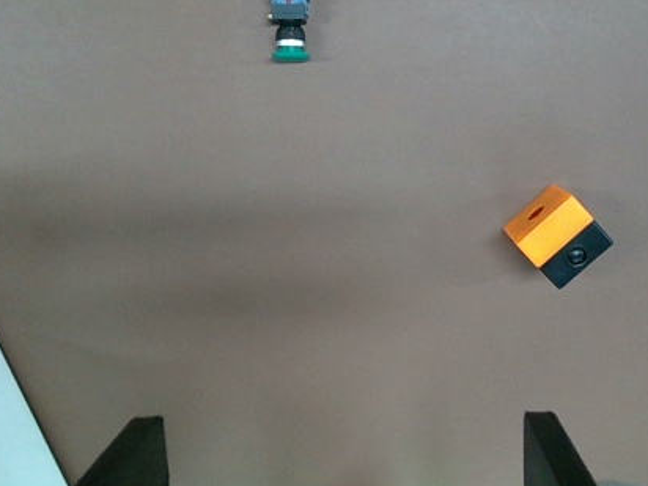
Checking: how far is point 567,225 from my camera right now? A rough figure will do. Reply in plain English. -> The distance between the lens and point 567,225 is 56 cm.
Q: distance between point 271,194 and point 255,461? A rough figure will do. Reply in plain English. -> The segment joining point 271,194 and point 255,461 has a length of 32 cm.
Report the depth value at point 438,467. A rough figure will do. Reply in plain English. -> In camera coordinates, point 438,467 has a depth of 73 cm.
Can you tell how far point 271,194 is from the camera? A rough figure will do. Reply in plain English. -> The depth of point 271,194 is 66 cm.
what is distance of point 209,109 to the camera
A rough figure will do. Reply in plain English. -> The camera sees point 209,109 at a depth of 65 cm.
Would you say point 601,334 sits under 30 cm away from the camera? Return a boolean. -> False
